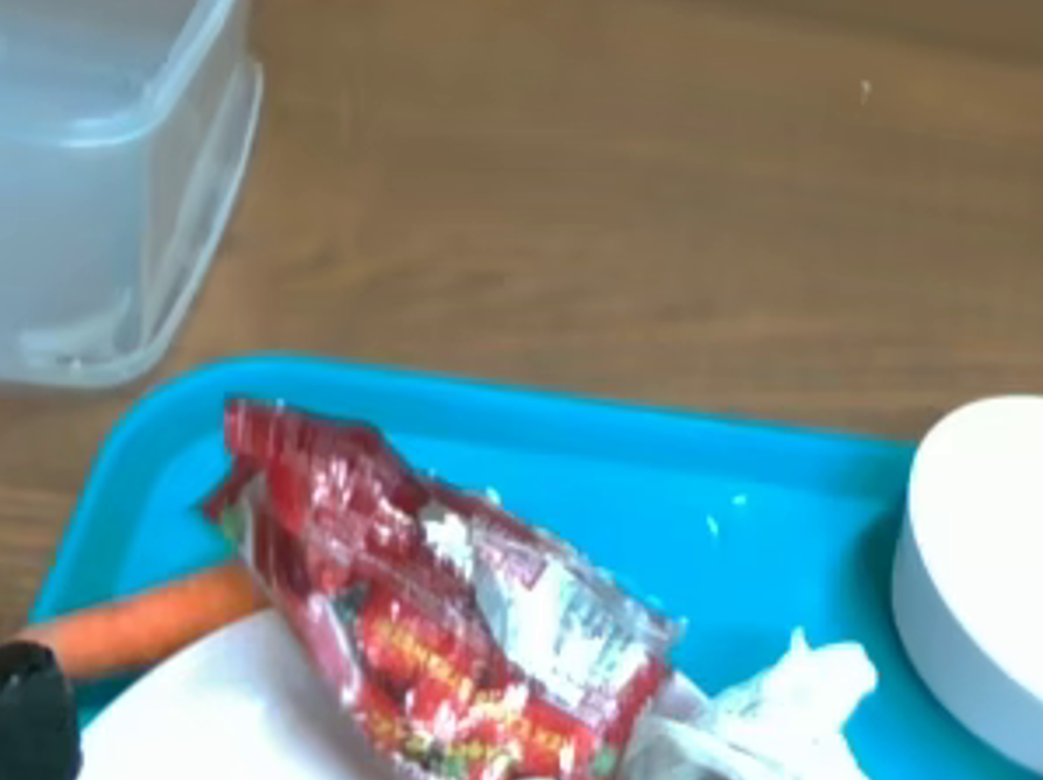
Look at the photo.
Prompt: How far into the scene is the red crinkled wrapper, counting from the camera? Round it.
Response: The scene depth at the red crinkled wrapper is 11 in.

Prompt: Figure out the length of the red crinkled wrapper. Round it.
Response: The maximum extent of the red crinkled wrapper is roughly 4 in.

Prompt: Determine whether the red crinkled wrapper is wider than 1 in.
Response: Yes.

